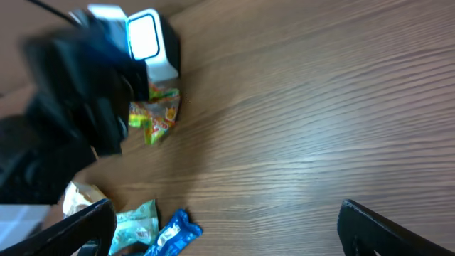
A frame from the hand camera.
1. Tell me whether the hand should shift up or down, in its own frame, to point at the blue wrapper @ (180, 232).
down
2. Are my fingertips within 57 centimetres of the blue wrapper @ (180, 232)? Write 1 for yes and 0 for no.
1
